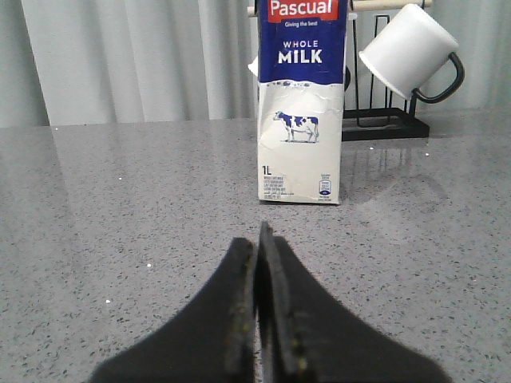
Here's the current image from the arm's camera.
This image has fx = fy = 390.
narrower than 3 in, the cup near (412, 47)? No
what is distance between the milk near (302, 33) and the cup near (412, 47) Roughly 9 in
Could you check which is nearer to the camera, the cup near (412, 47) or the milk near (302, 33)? The milk
